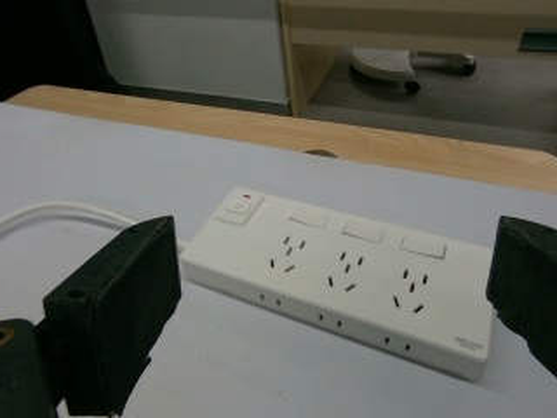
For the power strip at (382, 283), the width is 8.6 cm.
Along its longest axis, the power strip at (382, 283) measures 21.0 cm.
